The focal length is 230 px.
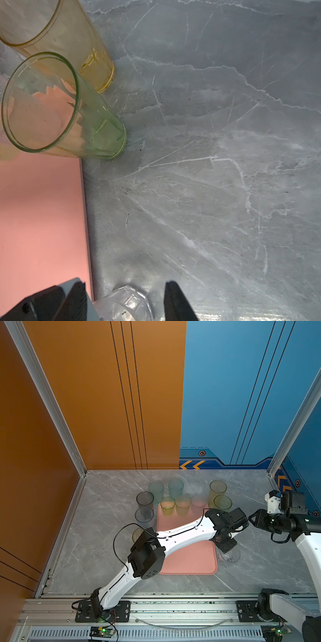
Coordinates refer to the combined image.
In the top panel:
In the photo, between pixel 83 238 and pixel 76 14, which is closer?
pixel 76 14

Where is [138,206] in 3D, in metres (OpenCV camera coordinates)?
(-0.031, 0.057, 0.297)

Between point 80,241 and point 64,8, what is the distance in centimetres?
26.0

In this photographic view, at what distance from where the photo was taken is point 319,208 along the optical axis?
0.257m

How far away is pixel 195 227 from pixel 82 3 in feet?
1.195

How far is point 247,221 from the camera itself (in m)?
0.269

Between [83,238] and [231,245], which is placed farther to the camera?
[83,238]

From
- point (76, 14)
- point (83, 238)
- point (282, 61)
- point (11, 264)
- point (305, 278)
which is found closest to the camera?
point (76, 14)

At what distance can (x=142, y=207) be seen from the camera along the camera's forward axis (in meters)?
0.296

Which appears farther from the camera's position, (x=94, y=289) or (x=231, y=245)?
(x=94, y=289)

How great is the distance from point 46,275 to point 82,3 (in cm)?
40.0

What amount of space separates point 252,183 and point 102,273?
21.9cm

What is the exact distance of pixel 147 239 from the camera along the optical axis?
29.0 centimetres

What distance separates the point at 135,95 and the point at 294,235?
24.4 centimetres

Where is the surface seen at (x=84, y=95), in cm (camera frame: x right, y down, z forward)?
(-6.4, -5.0, 18.3)

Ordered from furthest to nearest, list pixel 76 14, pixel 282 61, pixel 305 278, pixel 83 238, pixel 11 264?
pixel 11 264 → pixel 83 238 → pixel 282 61 → pixel 305 278 → pixel 76 14

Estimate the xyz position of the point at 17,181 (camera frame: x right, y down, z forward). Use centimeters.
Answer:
(-23.6, 3.2, 34.2)

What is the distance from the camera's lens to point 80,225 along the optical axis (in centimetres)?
30.8

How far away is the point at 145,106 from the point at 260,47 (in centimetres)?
15.0

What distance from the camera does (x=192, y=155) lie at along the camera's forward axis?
0.291 metres

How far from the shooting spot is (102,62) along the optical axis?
28.6 centimetres

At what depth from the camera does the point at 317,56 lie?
10.85 inches

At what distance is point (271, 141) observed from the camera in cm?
27.4
